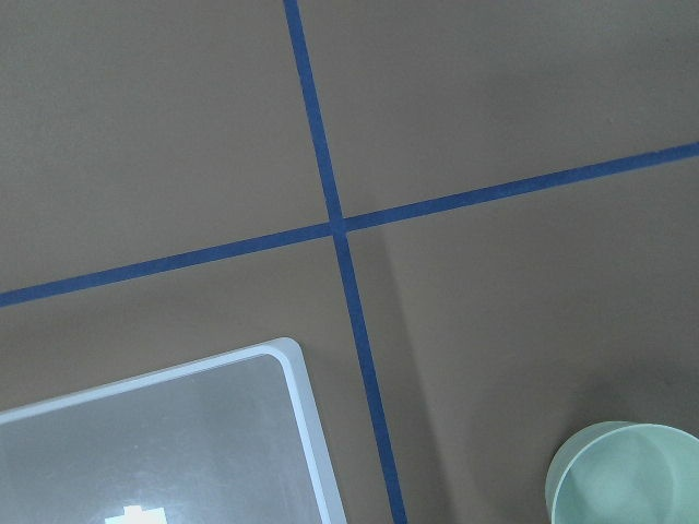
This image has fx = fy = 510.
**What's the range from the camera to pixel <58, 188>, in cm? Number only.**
36.5

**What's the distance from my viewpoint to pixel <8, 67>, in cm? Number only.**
36.4

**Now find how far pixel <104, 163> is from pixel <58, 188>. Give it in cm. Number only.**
3.8

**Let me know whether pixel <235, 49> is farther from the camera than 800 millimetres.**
no

